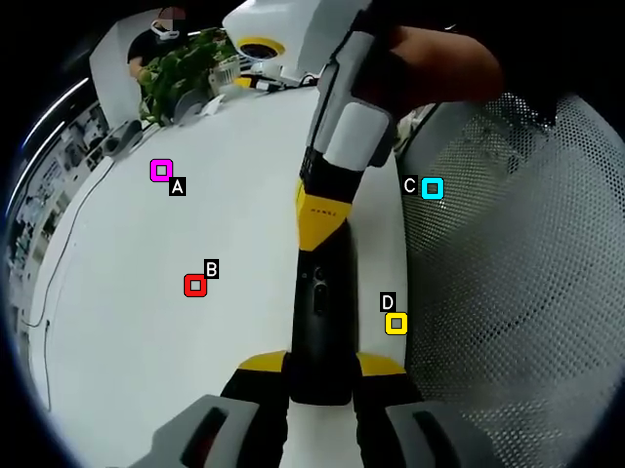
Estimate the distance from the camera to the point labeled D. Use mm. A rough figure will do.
131 millimeters.
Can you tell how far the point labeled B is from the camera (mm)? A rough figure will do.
147 millimeters.
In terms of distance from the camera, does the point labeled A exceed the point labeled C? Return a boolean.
True
